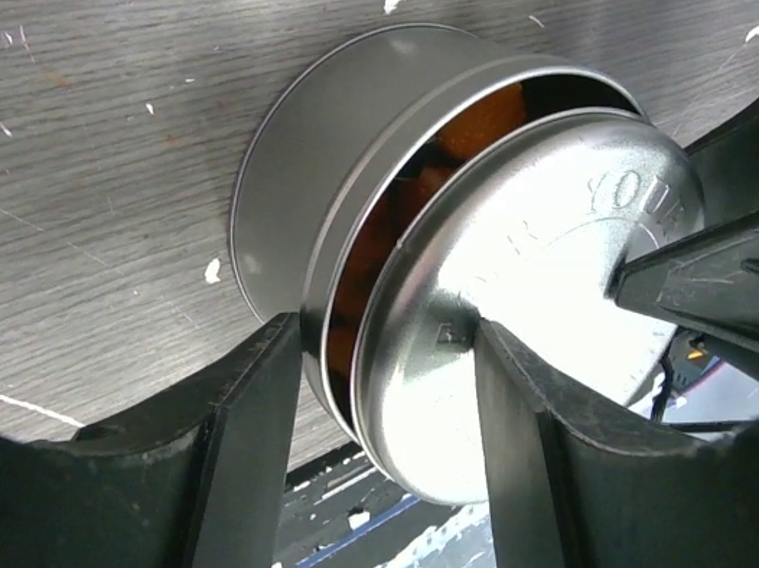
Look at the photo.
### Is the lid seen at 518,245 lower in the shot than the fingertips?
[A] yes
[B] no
B

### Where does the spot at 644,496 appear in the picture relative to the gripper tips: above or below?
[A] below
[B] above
A

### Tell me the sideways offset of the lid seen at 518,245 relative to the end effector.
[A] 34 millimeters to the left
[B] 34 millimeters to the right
B

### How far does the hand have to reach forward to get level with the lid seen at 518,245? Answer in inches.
0.5 inches

